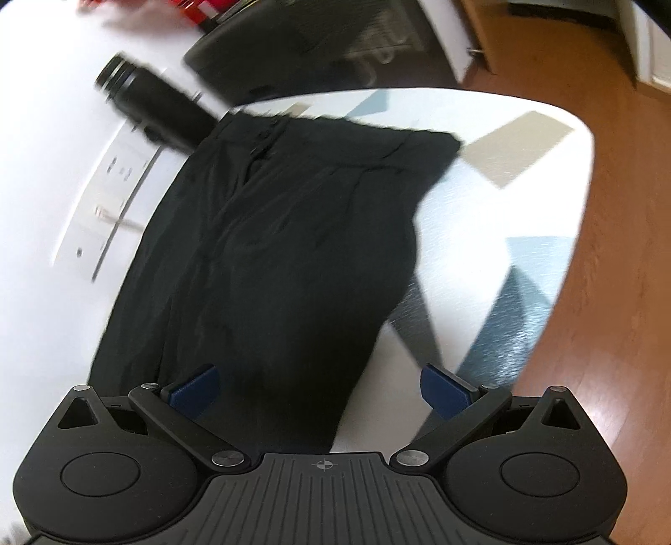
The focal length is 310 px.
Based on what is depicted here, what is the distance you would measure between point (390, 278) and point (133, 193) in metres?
0.53

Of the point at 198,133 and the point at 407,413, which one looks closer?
the point at 407,413

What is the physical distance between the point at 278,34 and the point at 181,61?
11.56 inches

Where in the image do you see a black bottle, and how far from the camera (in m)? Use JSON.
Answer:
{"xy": [154, 105], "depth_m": 0.389}

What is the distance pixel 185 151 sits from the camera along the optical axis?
497 millimetres

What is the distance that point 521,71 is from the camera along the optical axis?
94.2 cm

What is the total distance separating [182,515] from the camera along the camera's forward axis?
38 mm

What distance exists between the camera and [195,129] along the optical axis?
457mm

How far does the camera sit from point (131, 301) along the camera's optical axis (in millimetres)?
435

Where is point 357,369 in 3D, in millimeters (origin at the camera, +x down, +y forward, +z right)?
(48, 190, 23)

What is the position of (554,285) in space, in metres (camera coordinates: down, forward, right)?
(-0.004, 0.138, 0.129)

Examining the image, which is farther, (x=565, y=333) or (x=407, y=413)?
(x=407, y=413)

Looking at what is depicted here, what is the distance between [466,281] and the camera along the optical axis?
0.17 meters

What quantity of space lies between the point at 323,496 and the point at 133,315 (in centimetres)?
46.5

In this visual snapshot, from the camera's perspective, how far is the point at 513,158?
171mm

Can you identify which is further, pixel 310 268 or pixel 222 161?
pixel 222 161

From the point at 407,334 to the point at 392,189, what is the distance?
100mm

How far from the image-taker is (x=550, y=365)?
128mm
